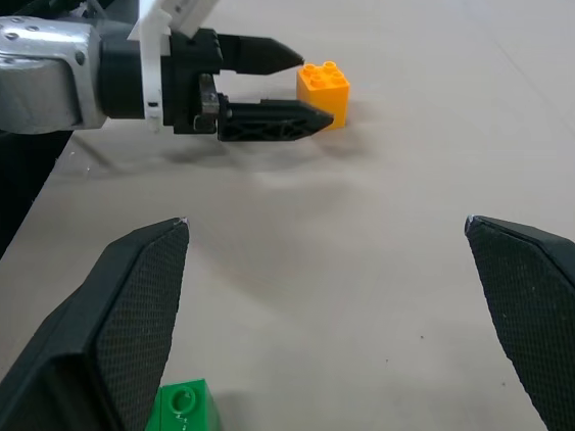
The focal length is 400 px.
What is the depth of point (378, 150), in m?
0.28
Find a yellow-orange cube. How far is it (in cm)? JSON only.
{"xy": [323, 86], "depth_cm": 27.6}
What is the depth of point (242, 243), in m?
0.22
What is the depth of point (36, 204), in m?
0.24
